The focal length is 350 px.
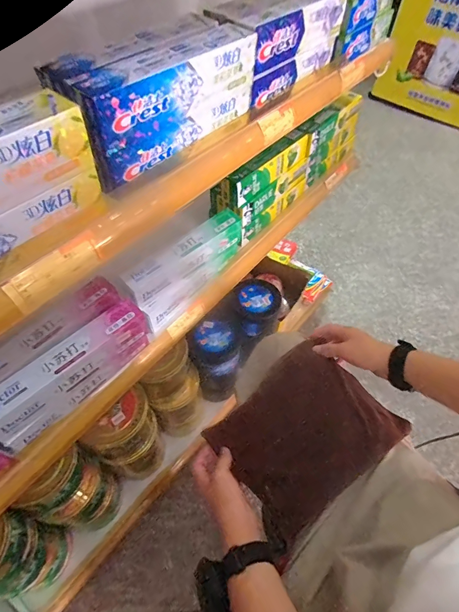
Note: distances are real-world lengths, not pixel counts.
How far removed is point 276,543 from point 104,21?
33.24 inches

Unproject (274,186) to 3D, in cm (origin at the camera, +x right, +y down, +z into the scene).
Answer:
(9.0, -24.0, 71.0)

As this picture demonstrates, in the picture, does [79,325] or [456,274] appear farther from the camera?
[456,274]

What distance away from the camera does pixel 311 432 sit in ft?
1.68

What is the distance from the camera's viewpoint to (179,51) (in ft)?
1.20

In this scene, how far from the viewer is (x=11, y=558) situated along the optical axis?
566 mm

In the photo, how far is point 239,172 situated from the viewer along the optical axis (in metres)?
0.62

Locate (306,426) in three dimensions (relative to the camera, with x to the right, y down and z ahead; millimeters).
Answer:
(113, 177, 518)

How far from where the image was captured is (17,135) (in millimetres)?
267

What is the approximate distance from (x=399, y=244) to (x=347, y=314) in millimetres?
523

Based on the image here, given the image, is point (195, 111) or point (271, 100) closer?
point (195, 111)

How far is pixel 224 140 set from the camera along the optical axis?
486 mm

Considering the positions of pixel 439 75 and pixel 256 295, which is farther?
pixel 439 75

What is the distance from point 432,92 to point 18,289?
2.71 meters

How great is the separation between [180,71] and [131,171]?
4.38 inches

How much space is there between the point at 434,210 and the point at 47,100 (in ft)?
5.96

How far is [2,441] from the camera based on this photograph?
0.44 metres

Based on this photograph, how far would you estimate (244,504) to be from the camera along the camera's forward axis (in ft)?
1.56

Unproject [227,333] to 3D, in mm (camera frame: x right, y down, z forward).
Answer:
(-5, 65, 835)

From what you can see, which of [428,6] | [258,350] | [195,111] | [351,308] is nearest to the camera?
[195,111]

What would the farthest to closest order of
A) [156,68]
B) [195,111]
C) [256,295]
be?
[256,295]
[195,111]
[156,68]

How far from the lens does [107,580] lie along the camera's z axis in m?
0.85

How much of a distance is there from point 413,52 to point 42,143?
2628 millimetres
